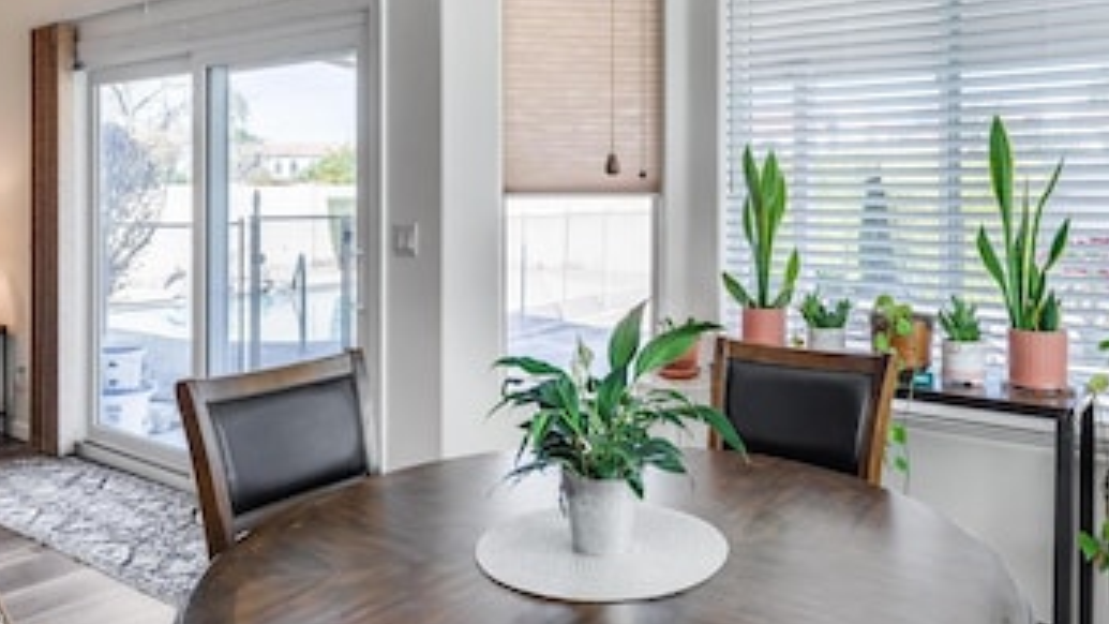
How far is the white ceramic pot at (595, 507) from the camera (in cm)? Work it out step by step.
Edges: (600, 478), (600, 556)
Actual span ≈ 11.5 cm
Span in pixels = 556 − 478 = 78 px
Focal length ≈ 950 px
Distance = focal length × actual span / span in pixels = 950 × 11.5 / 78 = 140.1 cm
